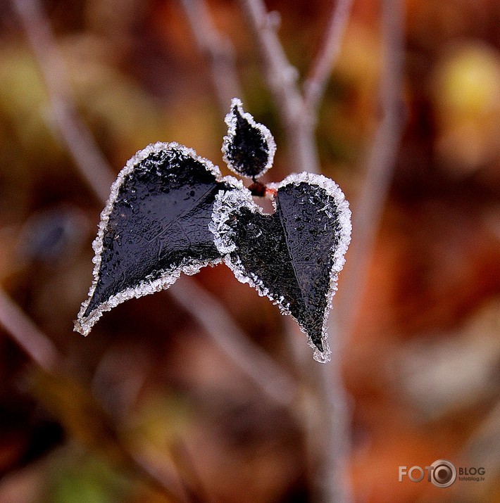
the dark heart-shaped leaf seen at [153, 227] depth: 178 millimetres
the pair of leaves forming wings seen at [220, 229] distance to camera: 177 millimetres
true distance the dark heart-shaped leaf seen at [153, 227] to the point at [269, 259]: 26 millimetres
Euclidean distance the point at [136, 289] to the pair of leaves forming wings seen at [220, 229]: 22 millimetres
the point at [120, 242] to the point at [172, 208] dist: 13 millimetres
